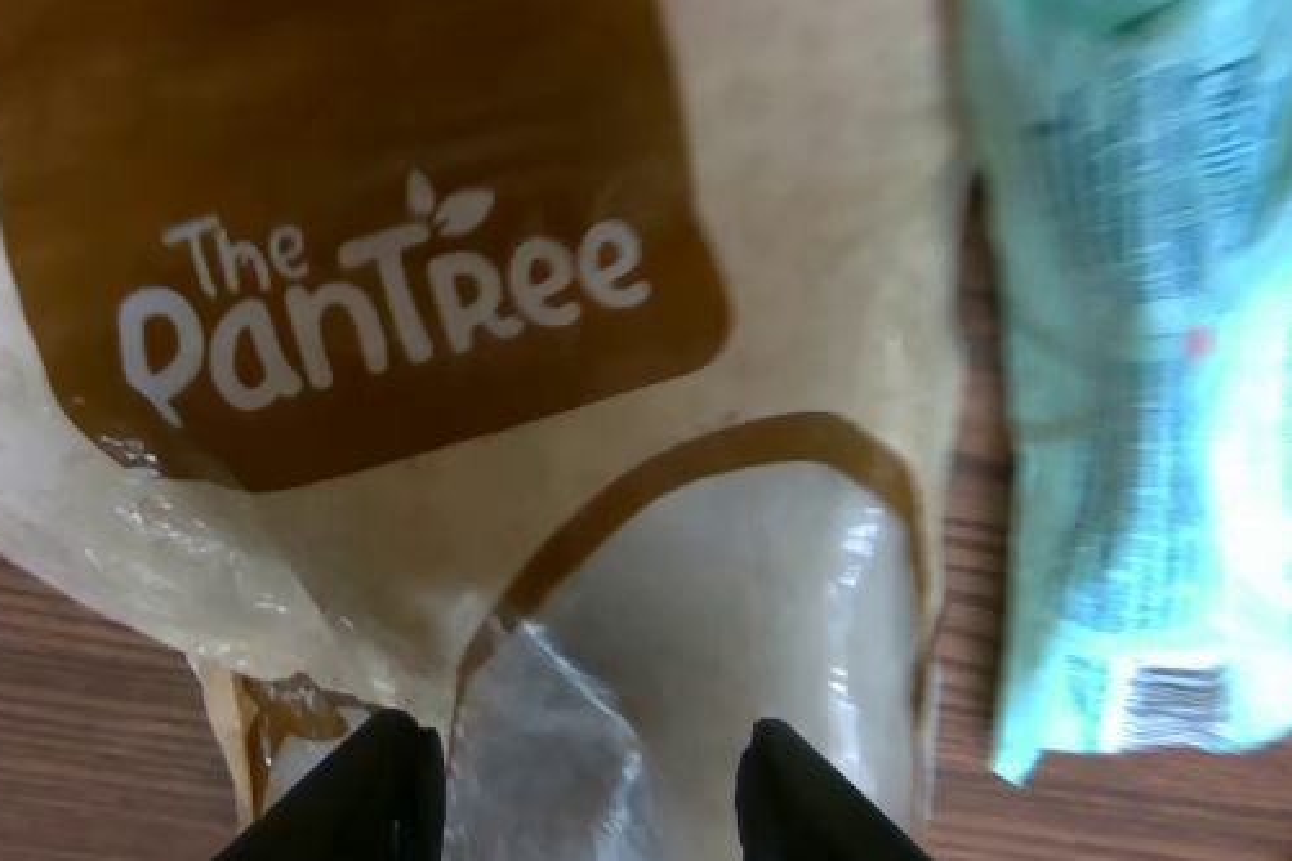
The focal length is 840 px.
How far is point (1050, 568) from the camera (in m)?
0.133
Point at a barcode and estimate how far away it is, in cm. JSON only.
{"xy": [1161, 697], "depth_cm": 14.1}
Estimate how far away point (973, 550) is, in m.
0.132
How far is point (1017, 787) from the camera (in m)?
0.152
